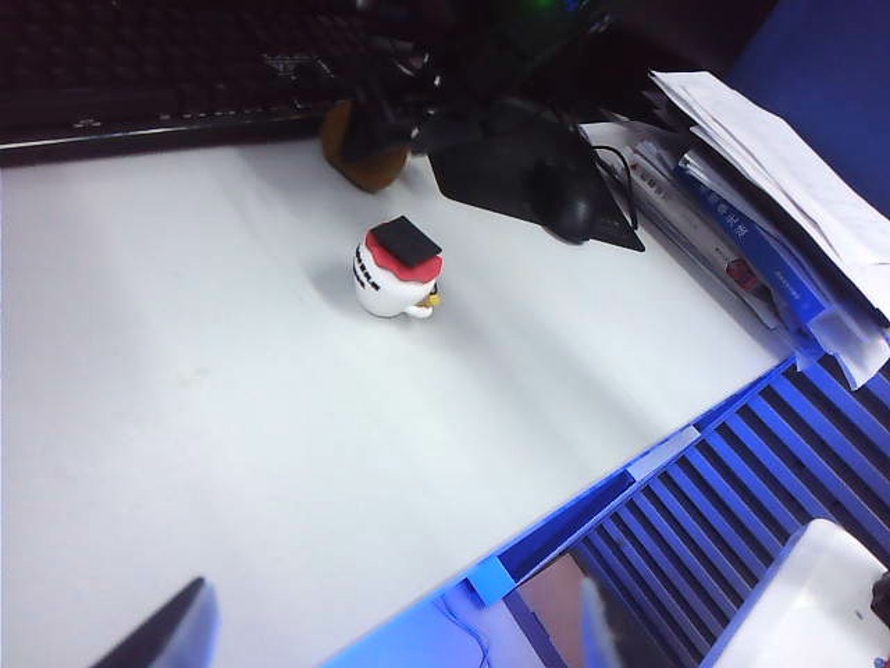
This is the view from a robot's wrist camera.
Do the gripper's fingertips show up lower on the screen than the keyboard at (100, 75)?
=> Yes
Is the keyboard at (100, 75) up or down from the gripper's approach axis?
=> Up
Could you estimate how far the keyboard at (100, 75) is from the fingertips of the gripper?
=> Around 40.4 cm
